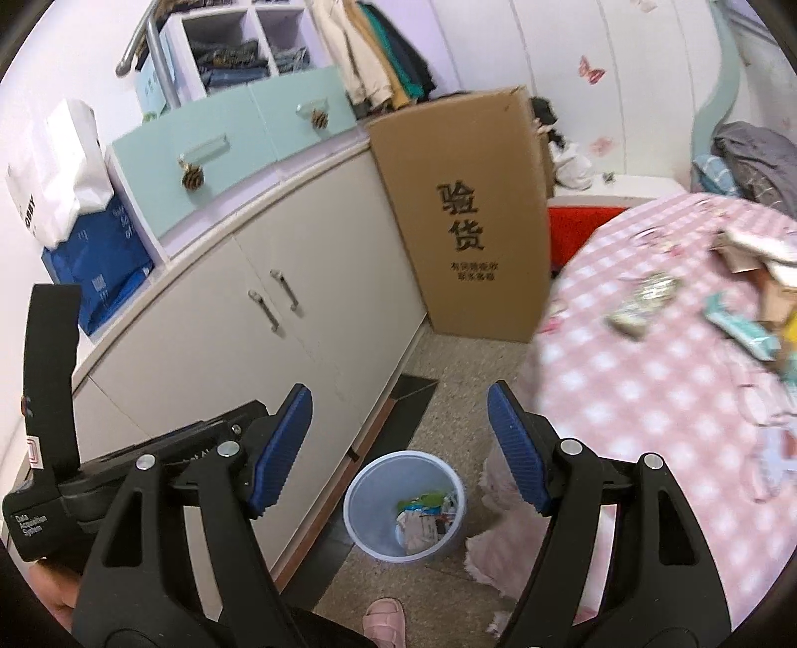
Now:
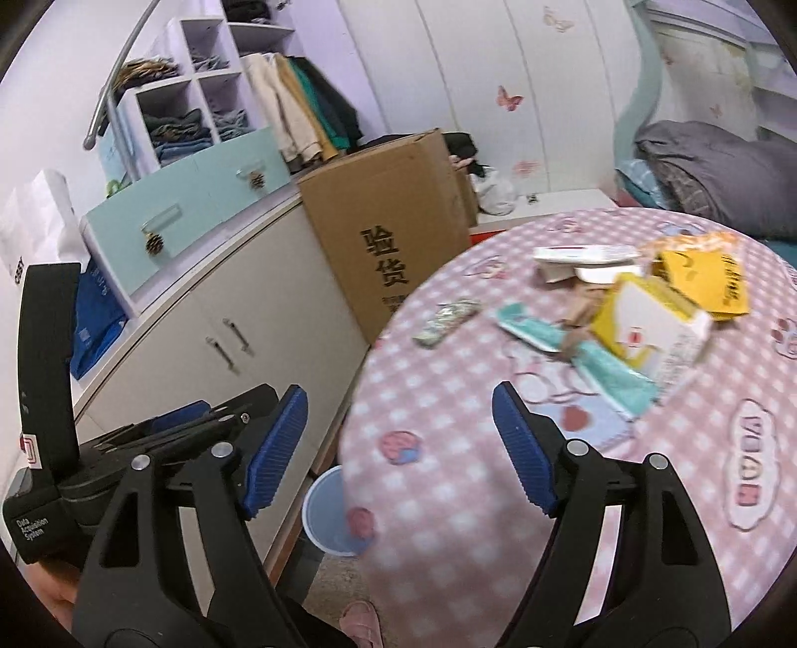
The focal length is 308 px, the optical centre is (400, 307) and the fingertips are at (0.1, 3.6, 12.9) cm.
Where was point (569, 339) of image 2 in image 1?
[783, 346]
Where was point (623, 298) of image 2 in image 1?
out of view
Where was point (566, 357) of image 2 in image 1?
[778, 368]
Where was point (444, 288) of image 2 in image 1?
[616, 257]
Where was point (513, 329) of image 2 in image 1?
[728, 325]
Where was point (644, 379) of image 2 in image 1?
out of view
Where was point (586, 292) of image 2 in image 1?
[782, 292]
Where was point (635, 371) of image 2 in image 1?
out of view
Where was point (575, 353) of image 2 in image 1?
[785, 364]
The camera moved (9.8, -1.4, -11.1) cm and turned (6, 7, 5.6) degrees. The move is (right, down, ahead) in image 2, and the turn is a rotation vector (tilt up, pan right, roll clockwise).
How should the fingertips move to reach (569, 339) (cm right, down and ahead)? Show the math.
In image 1: (783, 346)
Lens distortion: too large to triangulate
Depth ≈ 20.2 cm
Right of the camera ≈ 12.5 cm
Down from the camera ≈ 2.4 cm
From the fingertips = (right, down, depth) - fingertips = (12.5, 2.4, 20.2) - (0.1, 3.6, 12.9) = (12.4, -1.2, 7.3) cm
Between the fingers? no
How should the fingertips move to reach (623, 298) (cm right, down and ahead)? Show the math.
In image 1: out of view, so can't triangulate
Depth ≈ 18.6 cm
Right of the camera ≈ 16.7 cm
Down from the camera ≈ -0.6 cm
From the fingertips = (right, down, depth) - fingertips = (16.7, -0.6, 18.6) - (0.1, 3.6, 12.9) = (16.6, -4.2, 5.7) cm
Between the fingers? no
